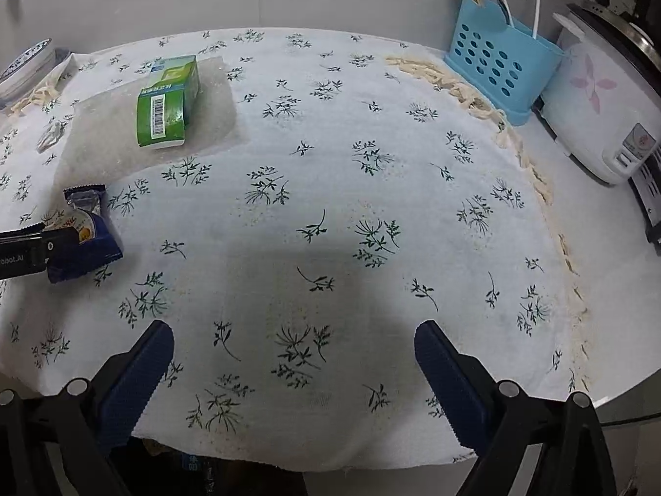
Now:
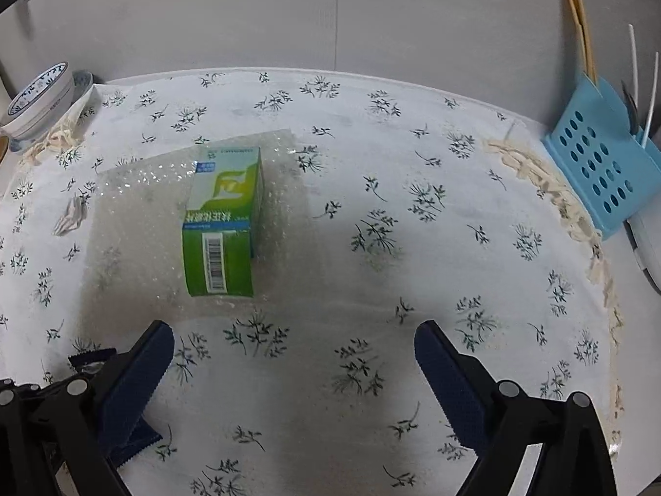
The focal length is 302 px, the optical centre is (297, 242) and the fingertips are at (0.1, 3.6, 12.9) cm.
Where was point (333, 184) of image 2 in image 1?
[252, 85]
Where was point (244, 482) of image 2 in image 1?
[166, 294]
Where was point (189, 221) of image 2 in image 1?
[143, 93]
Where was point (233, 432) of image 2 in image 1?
[161, 246]
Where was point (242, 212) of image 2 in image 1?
[179, 82]
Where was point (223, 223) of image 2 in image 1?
[165, 89]
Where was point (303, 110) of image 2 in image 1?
[235, 50]
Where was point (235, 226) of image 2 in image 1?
[173, 88]
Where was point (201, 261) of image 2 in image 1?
[148, 116]
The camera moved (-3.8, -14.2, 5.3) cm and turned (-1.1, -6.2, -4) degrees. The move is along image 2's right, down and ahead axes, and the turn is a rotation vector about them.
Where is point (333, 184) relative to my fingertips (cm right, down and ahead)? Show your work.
Match in image 1: (252, 85)
Lens distortion: too large to triangulate
Depth ≈ 26.5 cm
Right of the camera = (x - centre x) × depth / focal length = (333 - 297) × 26.5 / 302 = 3.2 cm
Down from the camera = (y - centre y) × depth / focal length = (184 - 242) × 26.5 / 302 = -5.1 cm
Offset = (right, down, depth) - fingertips = (3.2, -5.1, 26.5) - (0.1, 3.6, 12.9) = (3.1, -8.7, 13.6) cm
Would closing now pinch that exact spot? no
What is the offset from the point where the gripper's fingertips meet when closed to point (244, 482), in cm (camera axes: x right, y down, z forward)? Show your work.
Match in image 1: (166, 294)
Lens distortion: too large to triangulate
Depth ≈ 16.0 cm
Right of the camera ≈ -3.7 cm
Down from the camera ≈ 17.0 cm
Offset = (right, down, depth) - fingertips = (-3.7, 17.0, 16.0) - (0.1, 3.6, 12.9) = (-3.8, 13.4, 3.1) cm
Would closing now pinch that exact spot? no
